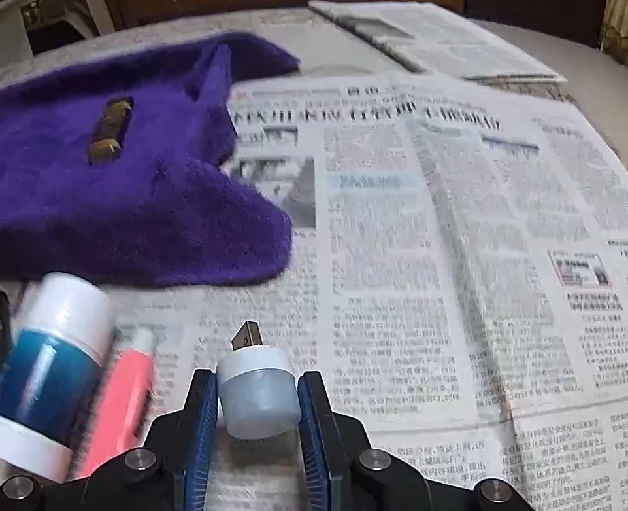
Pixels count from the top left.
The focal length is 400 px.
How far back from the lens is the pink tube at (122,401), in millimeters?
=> 124
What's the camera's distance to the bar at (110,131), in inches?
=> 9.4
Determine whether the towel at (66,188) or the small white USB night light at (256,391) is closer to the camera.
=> small white USB night light
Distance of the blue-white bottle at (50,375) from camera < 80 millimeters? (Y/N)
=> N.
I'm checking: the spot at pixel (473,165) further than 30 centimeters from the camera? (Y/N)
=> N.
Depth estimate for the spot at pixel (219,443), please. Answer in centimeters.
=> 12.8
